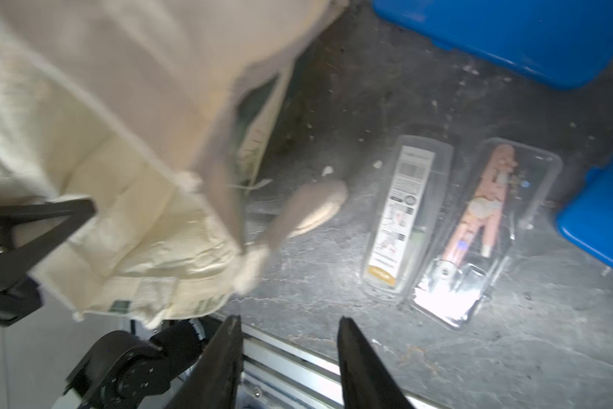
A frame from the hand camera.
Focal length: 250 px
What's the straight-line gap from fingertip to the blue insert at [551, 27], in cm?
22.6

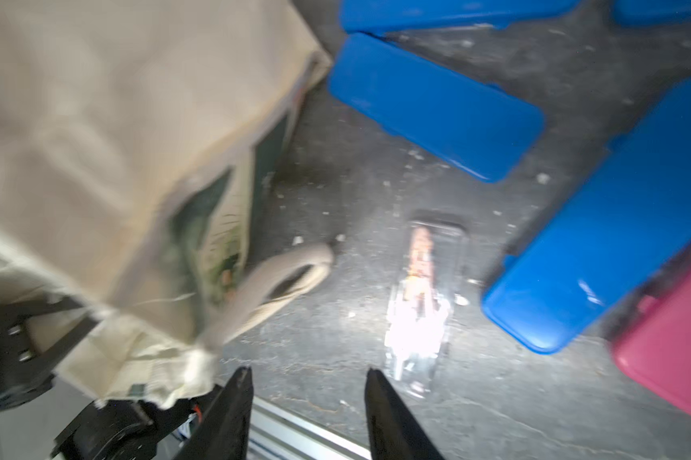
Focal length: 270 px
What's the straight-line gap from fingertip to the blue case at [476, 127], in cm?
18.2

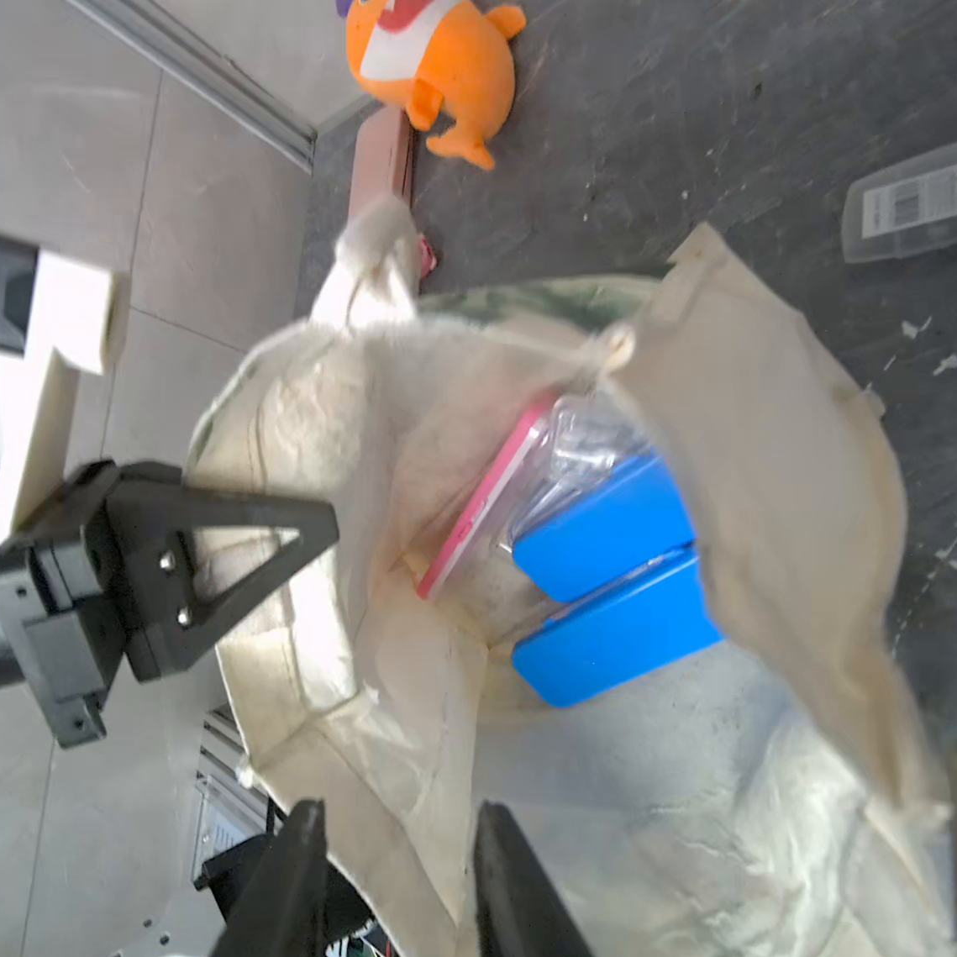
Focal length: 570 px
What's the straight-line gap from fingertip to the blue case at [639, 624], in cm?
24.8

